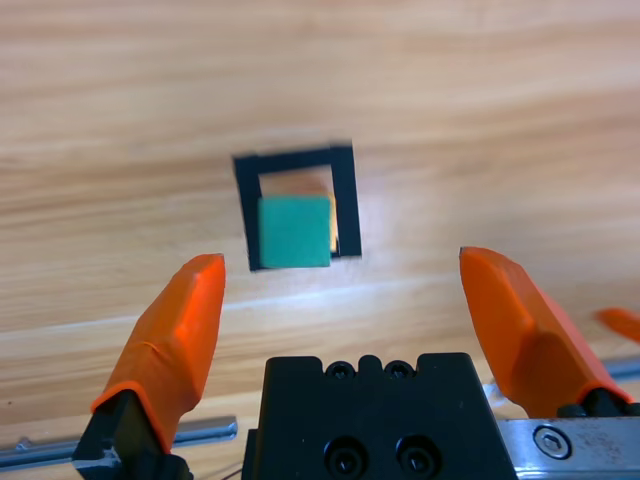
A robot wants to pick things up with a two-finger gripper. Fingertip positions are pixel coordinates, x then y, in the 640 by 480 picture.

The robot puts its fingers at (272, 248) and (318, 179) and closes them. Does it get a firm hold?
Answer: No

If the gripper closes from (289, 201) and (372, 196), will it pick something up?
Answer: No

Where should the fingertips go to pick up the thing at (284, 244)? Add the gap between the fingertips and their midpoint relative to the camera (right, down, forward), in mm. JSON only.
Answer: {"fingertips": [[250, 226], [339, 226]], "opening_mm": 72, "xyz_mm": [-19, -13, 319]}

